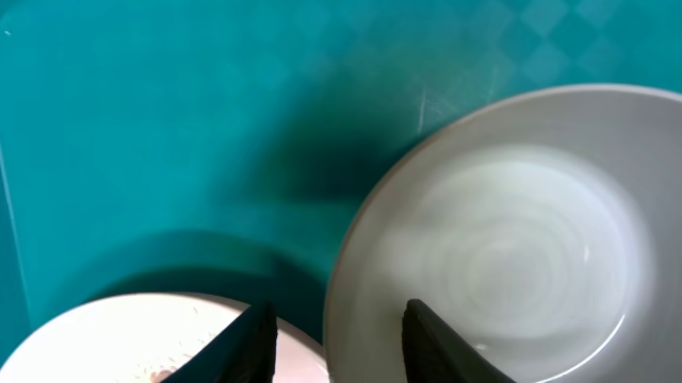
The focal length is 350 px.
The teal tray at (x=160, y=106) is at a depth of 14.0 centimeters.
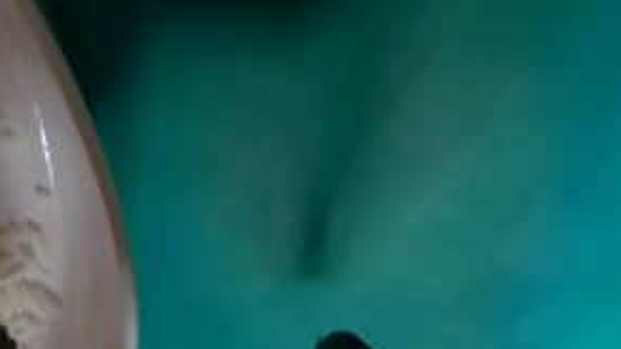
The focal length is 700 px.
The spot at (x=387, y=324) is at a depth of 12.0 centimeters.
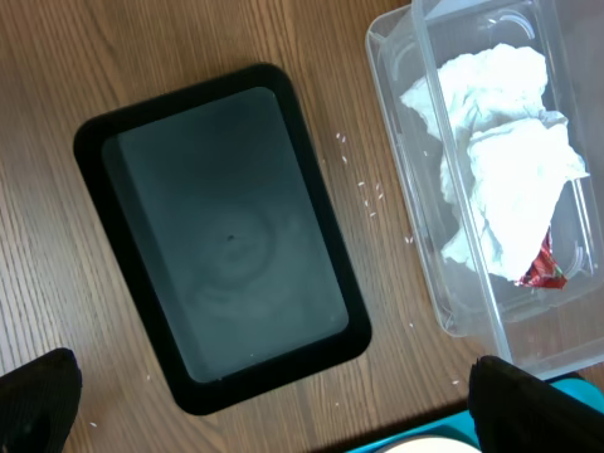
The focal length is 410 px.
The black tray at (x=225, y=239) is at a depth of 38.3 centimeters.
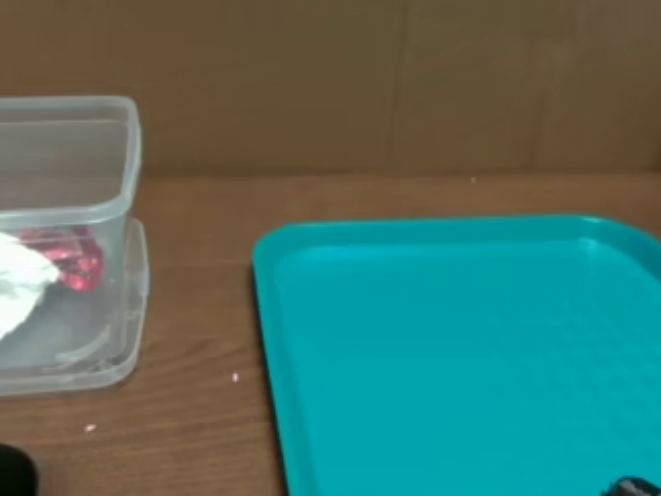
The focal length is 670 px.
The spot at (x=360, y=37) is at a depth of 57.6 centimeters.
